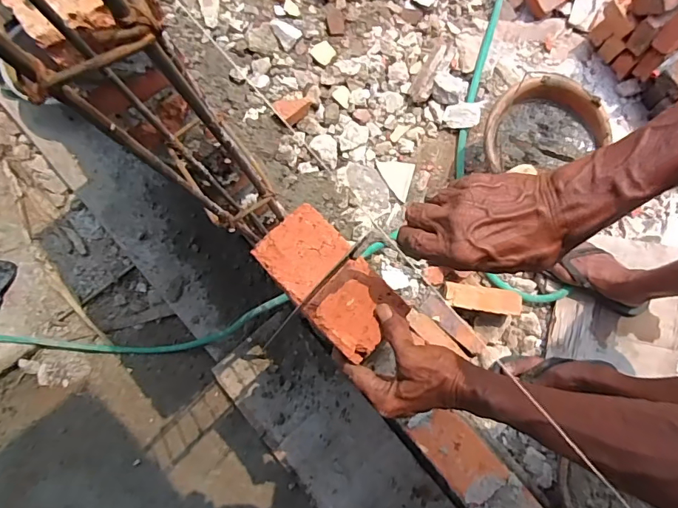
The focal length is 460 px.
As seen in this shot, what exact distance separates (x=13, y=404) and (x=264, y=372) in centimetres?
78.7

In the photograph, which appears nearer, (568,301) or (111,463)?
(568,301)

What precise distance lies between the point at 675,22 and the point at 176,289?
1.462 metres

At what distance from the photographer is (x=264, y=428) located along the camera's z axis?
138.6cm

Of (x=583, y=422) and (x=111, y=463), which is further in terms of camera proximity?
(x=111, y=463)

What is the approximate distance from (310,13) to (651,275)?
3.322 feet

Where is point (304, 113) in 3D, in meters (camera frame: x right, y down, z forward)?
(-0.080, -0.340, 1.117)

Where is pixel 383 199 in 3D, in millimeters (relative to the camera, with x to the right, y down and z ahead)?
(105, -127, 1066)

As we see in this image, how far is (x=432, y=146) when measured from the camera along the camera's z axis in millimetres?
1088

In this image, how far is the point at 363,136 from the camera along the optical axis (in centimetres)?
111.2

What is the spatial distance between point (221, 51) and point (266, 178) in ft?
1.205

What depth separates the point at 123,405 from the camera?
1493 millimetres

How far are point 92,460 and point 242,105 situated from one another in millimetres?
1162

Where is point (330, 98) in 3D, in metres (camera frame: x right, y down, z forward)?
(-0.018, -0.385, 1.139)

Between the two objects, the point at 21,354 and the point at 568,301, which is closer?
the point at 568,301

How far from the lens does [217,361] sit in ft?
4.817

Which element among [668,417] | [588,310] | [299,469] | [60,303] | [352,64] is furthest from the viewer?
[60,303]

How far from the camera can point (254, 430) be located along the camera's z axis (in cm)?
144.3

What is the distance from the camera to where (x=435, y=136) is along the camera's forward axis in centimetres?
109.0

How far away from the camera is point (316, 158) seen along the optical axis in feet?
3.582

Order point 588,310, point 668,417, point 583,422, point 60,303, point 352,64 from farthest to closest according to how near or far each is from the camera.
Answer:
point 60,303 → point 352,64 → point 588,310 → point 583,422 → point 668,417

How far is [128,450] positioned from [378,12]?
1457mm

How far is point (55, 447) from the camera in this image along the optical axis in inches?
57.89
